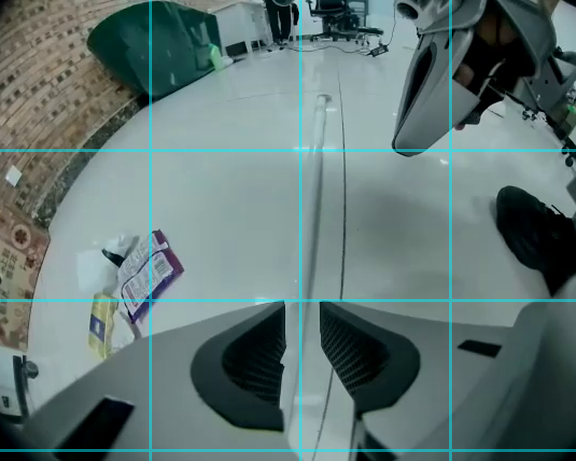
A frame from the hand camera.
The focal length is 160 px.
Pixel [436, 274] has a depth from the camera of 12.8 cm.
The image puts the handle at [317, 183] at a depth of 20.3 cm.
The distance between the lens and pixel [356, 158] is 21.5 cm.
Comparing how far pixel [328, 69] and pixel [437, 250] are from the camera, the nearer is pixel [437, 250].
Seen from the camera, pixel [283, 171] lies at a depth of 22.2 cm.
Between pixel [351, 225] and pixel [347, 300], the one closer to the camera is pixel [347, 300].
